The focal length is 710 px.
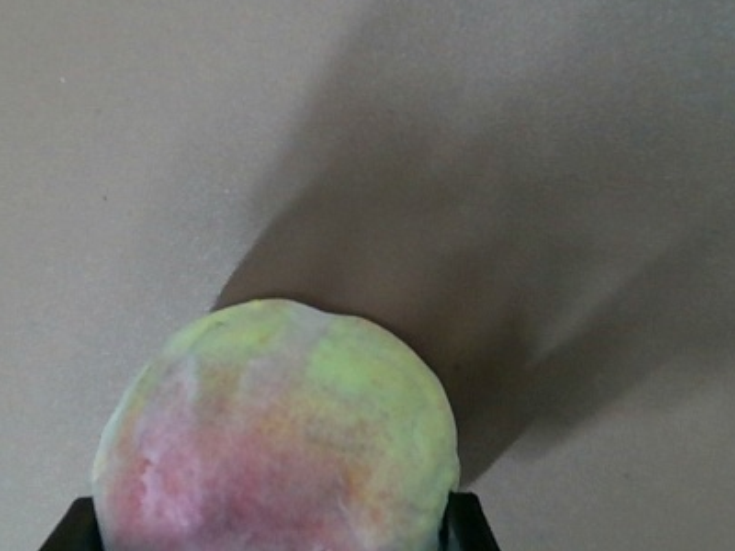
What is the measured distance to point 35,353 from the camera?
192mm

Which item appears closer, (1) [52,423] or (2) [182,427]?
(2) [182,427]

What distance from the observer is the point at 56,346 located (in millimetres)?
189

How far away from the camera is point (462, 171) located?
5.82 inches

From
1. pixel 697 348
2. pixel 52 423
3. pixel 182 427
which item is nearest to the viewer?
pixel 182 427

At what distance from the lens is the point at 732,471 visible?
0.16m

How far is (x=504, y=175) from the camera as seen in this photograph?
0.480ft

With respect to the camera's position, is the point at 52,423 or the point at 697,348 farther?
the point at 52,423

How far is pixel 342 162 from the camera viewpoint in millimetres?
153

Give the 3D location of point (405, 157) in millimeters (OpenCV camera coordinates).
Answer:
(8, -25, 149)

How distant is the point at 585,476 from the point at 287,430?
7.9 cm

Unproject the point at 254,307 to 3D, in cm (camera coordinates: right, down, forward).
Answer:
(-2.4, 0.7, 14.9)

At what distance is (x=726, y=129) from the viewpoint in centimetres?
13.4

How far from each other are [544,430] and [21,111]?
145 mm

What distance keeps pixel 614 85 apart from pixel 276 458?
0.09m

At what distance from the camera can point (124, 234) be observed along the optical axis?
0.17m

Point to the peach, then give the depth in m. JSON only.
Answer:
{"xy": [274, 480], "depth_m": 0.122}

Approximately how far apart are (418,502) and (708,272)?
7.3cm
